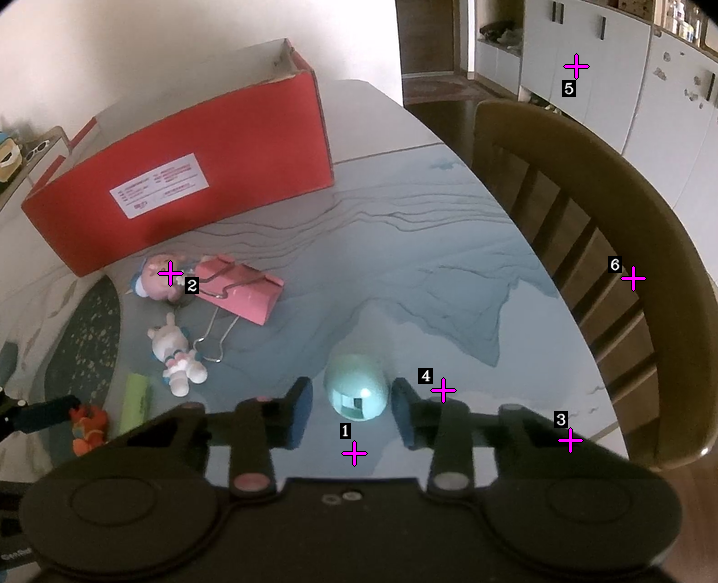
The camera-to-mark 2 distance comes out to 20.8 cm.
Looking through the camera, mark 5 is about 133.7 cm away.
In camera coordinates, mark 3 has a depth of 6.6 cm.
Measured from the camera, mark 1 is 15.4 cm away.
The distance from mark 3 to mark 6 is 26.9 cm.
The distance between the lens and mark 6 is 23.7 cm.
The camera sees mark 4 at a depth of 16.9 cm.
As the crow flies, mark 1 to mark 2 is 16.8 cm.
